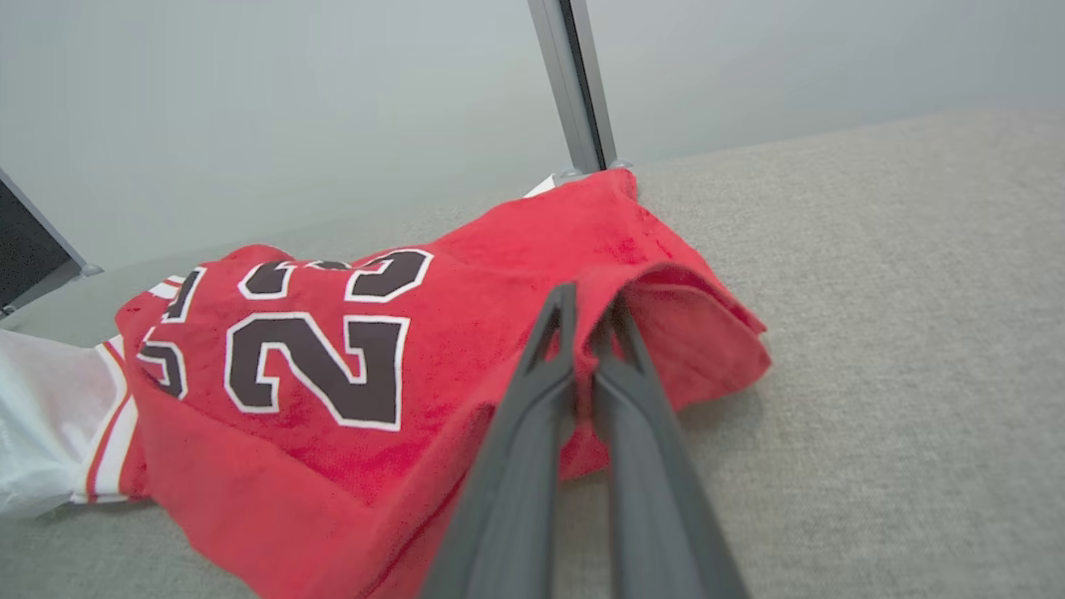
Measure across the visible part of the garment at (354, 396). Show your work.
Physical span ≈ 24.2 cm
Edge pixels: (171, 515), (644, 210)
Apparent span = √((644 − 171)² + (515 − 210)²) = 563 px
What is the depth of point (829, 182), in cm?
28.8
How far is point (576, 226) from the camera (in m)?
0.278
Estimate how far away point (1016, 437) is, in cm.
14.6
